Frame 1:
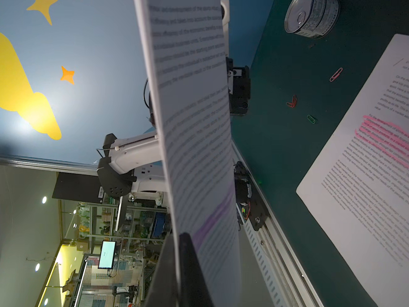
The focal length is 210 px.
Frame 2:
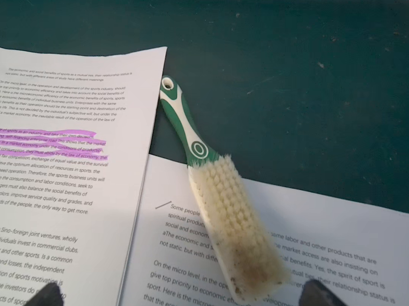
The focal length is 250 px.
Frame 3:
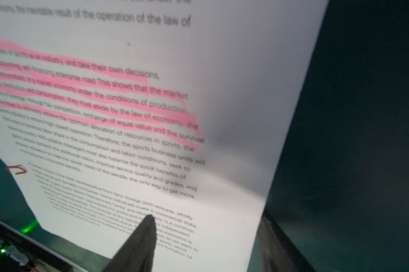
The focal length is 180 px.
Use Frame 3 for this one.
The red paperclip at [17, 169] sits seventeen centimetres from the gripper's fingertips.
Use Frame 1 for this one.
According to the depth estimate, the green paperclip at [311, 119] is forty-three centimetres from the camera.
